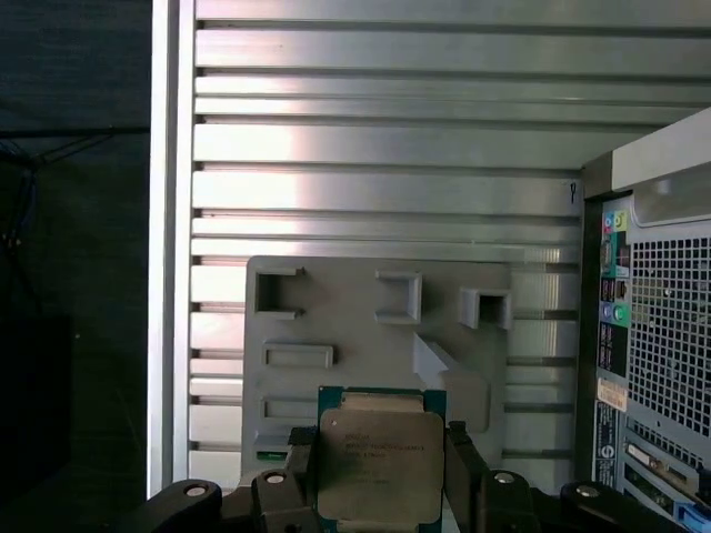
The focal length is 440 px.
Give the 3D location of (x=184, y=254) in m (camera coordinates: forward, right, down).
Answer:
(0.374, -0.143, -0.014)

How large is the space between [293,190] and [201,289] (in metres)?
0.115

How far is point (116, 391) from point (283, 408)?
1.070 m

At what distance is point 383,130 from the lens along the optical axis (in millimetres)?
370

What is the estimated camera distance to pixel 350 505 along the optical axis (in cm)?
15.0

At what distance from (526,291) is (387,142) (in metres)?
0.171

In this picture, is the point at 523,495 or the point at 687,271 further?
the point at 687,271

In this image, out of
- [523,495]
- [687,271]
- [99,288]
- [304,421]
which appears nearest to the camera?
[523,495]

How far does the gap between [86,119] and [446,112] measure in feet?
4.095

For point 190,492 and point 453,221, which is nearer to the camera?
point 190,492

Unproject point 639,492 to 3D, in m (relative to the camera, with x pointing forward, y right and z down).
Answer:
(0.328, 0.215, 0.167)

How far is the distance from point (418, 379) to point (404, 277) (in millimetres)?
94

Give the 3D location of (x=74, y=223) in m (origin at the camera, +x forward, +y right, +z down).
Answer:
(1.224, -0.780, -0.133)

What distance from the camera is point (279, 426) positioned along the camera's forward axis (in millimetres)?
365

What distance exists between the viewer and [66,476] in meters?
1.223

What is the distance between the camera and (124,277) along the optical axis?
1221mm

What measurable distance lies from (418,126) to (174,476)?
0.366m

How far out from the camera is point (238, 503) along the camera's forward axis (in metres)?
0.106

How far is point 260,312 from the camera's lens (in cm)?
33.0

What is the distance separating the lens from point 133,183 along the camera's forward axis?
122.4cm

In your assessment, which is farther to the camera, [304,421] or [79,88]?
[79,88]

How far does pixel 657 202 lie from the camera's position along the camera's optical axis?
28.8 centimetres

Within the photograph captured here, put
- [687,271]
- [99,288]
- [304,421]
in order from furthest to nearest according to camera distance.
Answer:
[99,288], [304,421], [687,271]
